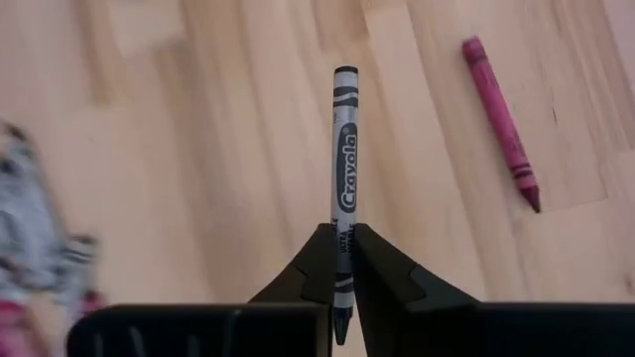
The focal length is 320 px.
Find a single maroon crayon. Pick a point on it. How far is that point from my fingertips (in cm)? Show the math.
Where the fingertips would meet: pixel (346, 235), depth ≈ 10.9 cm
Single maroon crayon: pixel (501, 118), depth ≈ 15.9 cm
Forward = object depth − fingertip depth = 15.9 − 10.9 = 5.0 cm
Right of the fingertips ≈ 8.2 cm
Down from the fingertips ≈ -5.0 cm
Total distance = √(forward² + right² + down²) = √(5.0² + 8.2² + (-5.0)²) = 10.8 cm
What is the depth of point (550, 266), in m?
0.16
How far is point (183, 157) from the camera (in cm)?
17.8
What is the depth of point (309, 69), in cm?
17.2
